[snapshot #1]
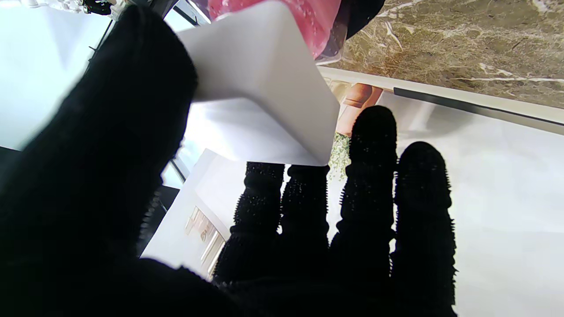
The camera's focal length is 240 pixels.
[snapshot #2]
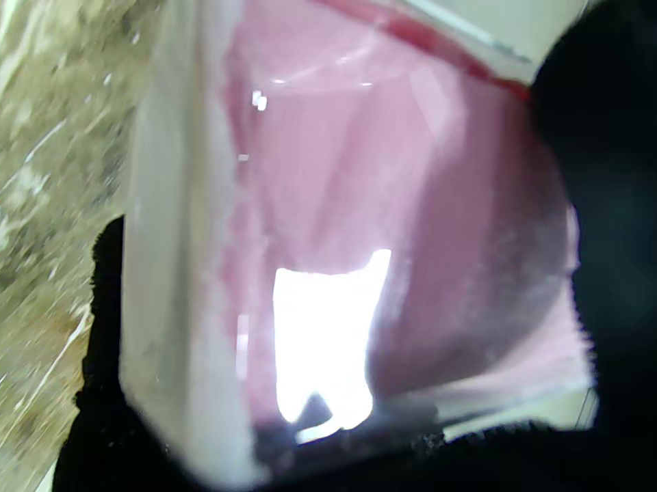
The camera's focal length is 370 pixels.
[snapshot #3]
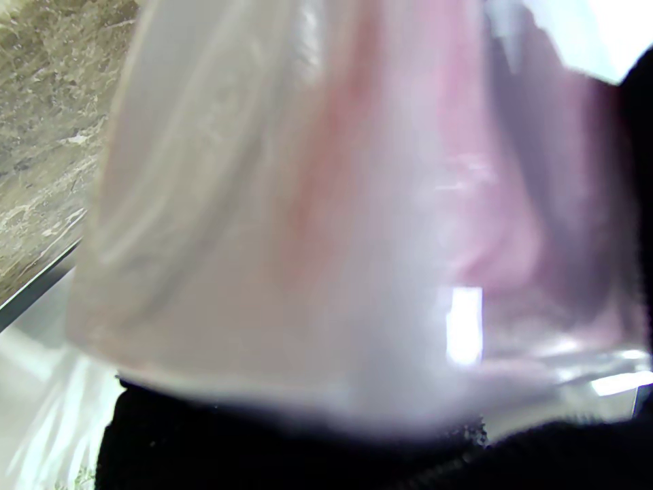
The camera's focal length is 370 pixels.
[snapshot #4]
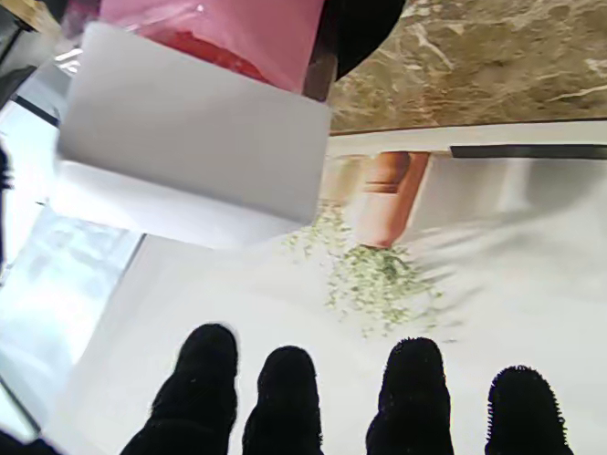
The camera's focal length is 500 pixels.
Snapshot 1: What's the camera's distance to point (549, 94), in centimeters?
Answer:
around 34.0cm
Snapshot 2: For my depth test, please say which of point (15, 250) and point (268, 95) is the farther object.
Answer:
point (15, 250)
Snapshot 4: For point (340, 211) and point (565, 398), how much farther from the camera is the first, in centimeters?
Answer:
around 27.8cm
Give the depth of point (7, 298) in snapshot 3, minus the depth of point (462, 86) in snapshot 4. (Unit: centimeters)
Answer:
-13.8cm
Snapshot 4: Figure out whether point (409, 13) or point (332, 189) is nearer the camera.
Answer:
point (409, 13)
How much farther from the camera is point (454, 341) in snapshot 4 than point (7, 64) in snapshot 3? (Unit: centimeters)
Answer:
43.6cm
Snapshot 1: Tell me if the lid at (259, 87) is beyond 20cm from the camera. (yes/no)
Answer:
no
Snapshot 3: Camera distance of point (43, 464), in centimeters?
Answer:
around 46.5cm
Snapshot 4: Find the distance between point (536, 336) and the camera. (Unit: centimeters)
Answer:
around 57.5cm
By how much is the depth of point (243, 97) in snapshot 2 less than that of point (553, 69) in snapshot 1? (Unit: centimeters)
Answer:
19.1cm
